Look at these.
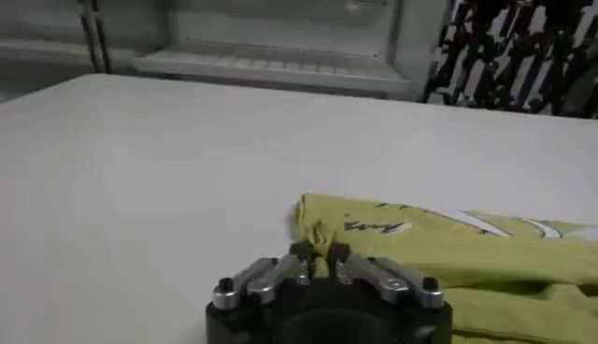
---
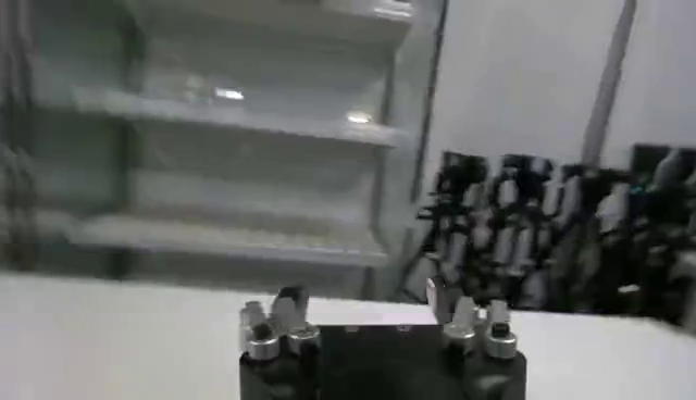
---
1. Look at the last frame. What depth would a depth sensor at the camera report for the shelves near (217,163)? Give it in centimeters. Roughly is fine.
approx. 133 cm
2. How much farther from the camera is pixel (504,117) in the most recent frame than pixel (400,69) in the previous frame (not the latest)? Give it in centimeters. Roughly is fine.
53 cm
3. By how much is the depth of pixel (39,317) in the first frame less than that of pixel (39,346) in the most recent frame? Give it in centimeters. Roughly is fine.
24 cm
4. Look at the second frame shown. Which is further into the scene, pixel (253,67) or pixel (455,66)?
pixel (455,66)
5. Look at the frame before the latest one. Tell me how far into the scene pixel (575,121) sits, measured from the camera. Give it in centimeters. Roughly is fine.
approx. 59 cm
